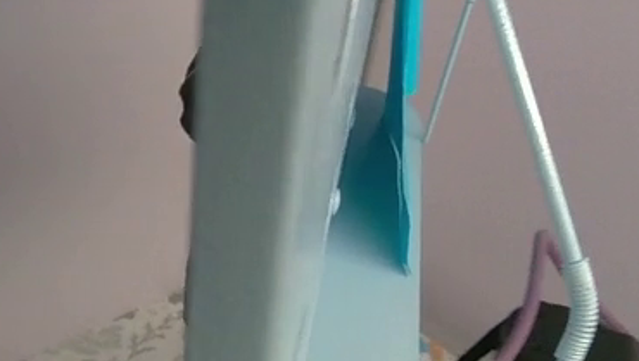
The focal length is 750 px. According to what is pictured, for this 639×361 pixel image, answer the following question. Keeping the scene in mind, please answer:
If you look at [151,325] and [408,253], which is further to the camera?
[151,325]

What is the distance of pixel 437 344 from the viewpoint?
96.6 centimetres

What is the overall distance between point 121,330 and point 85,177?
8.50 inches

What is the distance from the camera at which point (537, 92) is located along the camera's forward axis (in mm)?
846

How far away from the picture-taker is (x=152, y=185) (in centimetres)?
84.4

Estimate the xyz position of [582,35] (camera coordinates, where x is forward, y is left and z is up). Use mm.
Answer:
(797, -271, 149)

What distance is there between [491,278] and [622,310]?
162 mm

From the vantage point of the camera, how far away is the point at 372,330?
25.9 centimetres

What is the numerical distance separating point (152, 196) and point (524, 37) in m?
0.450

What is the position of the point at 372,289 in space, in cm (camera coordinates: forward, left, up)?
(27.6, -1.9, -4.0)

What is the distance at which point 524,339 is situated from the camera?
37.0 cm

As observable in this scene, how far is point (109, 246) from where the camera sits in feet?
2.746

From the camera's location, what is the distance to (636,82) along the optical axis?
2.533 ft

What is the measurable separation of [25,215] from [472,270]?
21.68 inches

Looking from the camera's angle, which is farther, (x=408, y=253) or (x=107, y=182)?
(x=107, y=182)

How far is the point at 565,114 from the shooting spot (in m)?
0.833

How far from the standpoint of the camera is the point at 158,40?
0.757m

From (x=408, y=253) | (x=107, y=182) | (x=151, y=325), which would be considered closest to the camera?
(x=408, y=253)

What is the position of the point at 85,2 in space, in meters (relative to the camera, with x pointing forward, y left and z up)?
(0.677, 0.215, 0.163)

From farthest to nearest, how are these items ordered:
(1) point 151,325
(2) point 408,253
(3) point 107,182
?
(1) point 151,325 → (3) point 107,182 → (2) point 408,253

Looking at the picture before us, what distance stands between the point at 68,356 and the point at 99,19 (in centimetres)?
38.6

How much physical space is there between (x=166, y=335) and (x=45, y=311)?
151 mm

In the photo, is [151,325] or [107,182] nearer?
[107,182]
